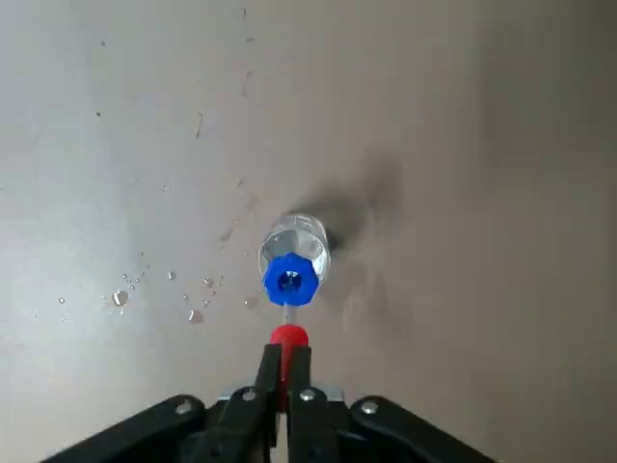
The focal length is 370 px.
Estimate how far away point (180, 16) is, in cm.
29.7
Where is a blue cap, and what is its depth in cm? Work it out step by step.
Pixel: (290, 279)
Edges: (263, 279), (317, 279)
Size in pixels = 317 - 263 = 54 px
Actual size ≈ 3.5 cm
Depth = focal length × actual size / size in pixels = 370 × 3.5 / 54 = 24.0 cm
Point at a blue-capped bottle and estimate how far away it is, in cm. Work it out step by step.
Pixel: (294, 253)
Edges: (258, 259), (330, 259)
Size in pixels = 330 - 258 = 72 px
Actual size ≈ 5.4 cm
Depth = focal length × actual size / size in pixels = 370 × 5.4 / 72 = 27.8 cm
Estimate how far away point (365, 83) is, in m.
0.311
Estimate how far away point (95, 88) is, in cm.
30.9
